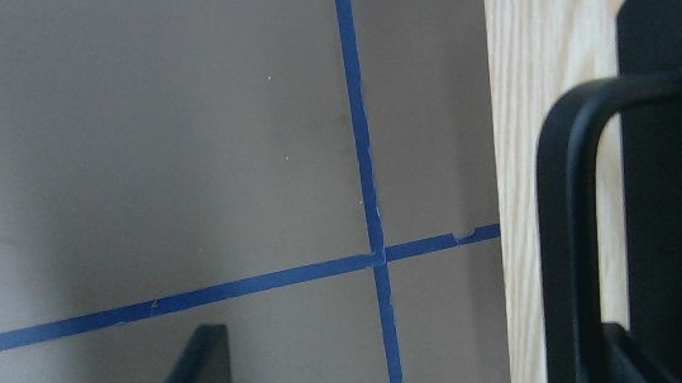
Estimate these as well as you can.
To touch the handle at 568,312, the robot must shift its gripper 4 cm to the right, 2 cm up and 2 cm back.
